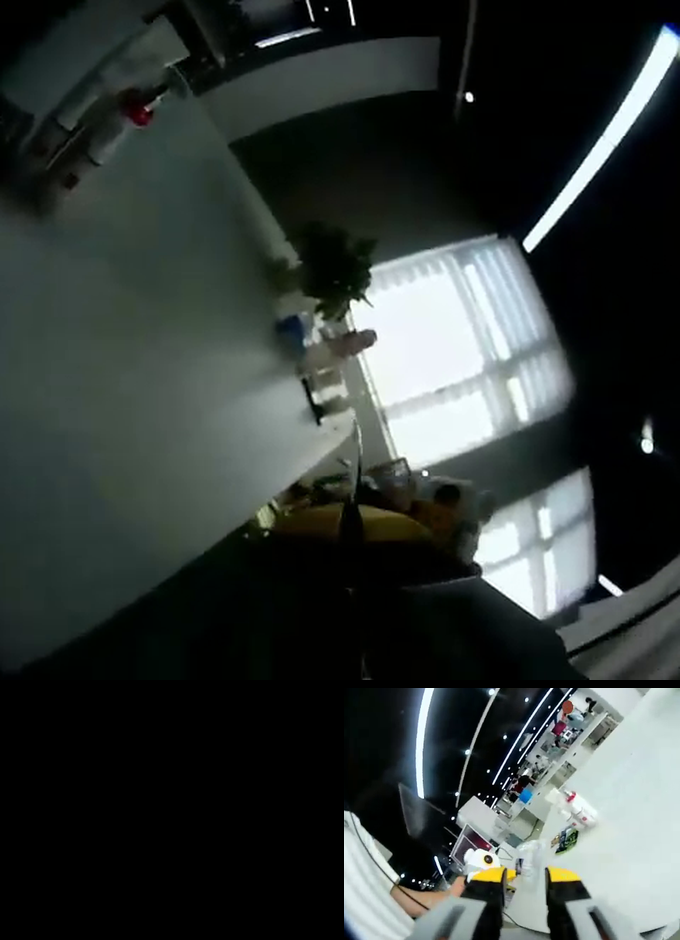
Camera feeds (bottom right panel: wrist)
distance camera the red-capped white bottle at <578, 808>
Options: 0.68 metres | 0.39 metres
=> 0.39 metres
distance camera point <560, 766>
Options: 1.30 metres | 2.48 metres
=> 2.48 metres
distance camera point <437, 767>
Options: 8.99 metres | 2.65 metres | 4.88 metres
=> 2.65 metres
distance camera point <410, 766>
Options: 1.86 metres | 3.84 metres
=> 1.86 metres
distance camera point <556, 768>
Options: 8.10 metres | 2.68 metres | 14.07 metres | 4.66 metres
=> 2.68 metres
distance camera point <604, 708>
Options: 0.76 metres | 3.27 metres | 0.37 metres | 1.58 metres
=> 1.58 metres
